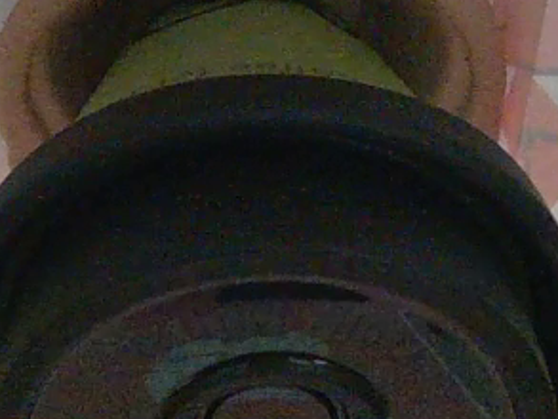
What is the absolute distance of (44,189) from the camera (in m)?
0.09

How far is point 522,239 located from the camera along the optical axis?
0.10 meters

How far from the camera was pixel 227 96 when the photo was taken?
0.09m

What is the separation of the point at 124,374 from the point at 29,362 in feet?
0.04

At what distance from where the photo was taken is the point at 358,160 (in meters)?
0.09

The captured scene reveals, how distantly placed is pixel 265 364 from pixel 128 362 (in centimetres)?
1.5

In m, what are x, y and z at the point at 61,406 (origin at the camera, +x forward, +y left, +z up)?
(0.088, 0.026, -0.023)

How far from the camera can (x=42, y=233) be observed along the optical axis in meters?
0.09

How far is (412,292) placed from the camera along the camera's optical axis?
8.4cm

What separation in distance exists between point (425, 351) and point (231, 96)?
0.122 ft

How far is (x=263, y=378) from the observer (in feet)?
0.28

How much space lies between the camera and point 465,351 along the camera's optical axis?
0.09 metres

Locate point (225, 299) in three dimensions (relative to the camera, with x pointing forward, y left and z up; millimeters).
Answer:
(80, 6, -9)

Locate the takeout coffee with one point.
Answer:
(221, 44)
